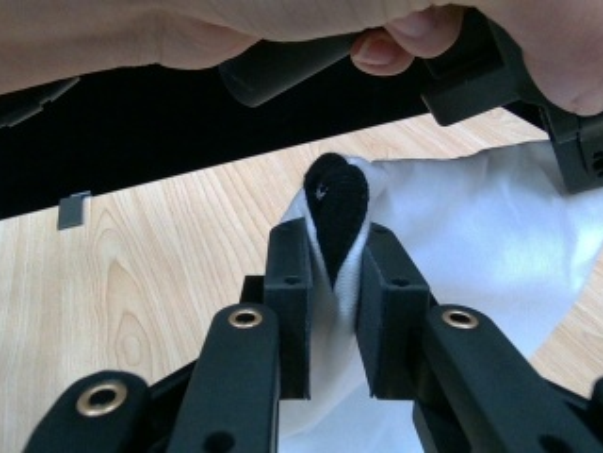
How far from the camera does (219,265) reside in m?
0.326

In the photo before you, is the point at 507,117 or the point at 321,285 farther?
the point at 507,117

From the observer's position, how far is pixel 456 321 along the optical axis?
0.071 metres

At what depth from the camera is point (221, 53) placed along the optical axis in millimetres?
100

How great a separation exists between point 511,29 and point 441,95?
4.1 centimetres

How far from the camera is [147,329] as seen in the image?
11.06 inches

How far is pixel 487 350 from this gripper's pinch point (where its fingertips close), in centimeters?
5.6

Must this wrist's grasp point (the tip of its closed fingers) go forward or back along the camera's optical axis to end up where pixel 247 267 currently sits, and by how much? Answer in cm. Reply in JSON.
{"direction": "forward", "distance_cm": 21.2}

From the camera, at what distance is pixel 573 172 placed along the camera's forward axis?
0.144 metres

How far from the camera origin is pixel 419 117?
505 mm

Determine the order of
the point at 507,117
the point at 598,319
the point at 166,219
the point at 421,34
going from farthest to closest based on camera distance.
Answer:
the point at 507,117, the point at 166,219, the point at 598,319, the point at 421,34

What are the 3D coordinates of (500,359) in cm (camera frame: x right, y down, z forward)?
(2.9, 1.9, 6.1)

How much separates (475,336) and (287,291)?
1.26 inches

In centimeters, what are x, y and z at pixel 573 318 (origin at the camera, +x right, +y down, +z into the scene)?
(19.0, 6.4, 29.0)

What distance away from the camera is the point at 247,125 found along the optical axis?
991 mm

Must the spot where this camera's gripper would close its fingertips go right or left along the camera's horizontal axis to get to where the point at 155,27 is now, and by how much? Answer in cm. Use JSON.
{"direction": "left", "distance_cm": 3.8}

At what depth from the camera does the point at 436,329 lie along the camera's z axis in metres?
0.068

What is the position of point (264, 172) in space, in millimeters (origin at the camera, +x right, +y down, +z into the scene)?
(-38, -55, 419)

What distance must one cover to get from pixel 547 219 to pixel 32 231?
0.388 meters

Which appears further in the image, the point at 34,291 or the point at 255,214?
the point at 255,214

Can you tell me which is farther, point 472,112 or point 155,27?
point 472,112

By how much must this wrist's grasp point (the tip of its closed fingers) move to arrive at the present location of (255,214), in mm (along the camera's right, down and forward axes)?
(-47, -17, 258)

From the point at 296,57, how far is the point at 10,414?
26.3 centimetres

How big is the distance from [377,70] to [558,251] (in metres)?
0.083

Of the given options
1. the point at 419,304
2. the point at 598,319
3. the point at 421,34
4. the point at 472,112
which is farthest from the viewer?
the point at 598,319

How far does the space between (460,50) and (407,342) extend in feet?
0.288

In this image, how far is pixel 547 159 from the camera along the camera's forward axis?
0.496ft
